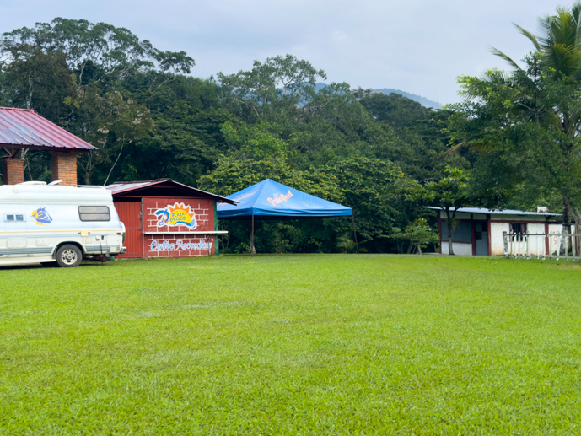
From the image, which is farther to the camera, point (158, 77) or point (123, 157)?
point (158, 77)

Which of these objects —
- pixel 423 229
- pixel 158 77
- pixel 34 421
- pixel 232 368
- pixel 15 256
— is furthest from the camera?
pixel 158 77

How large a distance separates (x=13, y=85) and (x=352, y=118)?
81.5 ft

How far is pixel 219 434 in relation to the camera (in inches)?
124

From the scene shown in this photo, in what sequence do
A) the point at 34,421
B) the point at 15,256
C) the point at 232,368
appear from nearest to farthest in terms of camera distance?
1. the point at 34,421
2. the point at 232,368
3. the point at 15,256

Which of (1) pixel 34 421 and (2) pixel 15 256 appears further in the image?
(2) pixel 15 256

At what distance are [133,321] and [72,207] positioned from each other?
954 centimetres

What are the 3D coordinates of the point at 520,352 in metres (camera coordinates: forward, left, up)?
(4.97, -1.91, -1.11)

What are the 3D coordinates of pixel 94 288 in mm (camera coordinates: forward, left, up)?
(9230, 3118, -1119)

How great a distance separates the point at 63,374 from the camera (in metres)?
4.19

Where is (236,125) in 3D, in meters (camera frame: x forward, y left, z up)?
(40.44, 3.78, 6.49)

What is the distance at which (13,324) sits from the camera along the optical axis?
19.8 feet

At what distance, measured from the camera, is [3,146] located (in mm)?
16312

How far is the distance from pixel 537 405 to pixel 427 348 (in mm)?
1396

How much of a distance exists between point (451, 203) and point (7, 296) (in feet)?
66.9

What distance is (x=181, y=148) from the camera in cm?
3614

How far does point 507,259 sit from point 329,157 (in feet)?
59.3

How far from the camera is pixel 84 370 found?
4.28 metres

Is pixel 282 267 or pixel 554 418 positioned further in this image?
pixel 282 267

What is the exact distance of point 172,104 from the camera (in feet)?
135

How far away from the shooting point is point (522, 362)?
4.64 meters

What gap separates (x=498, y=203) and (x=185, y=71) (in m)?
30.4

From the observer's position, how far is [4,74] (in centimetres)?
3285
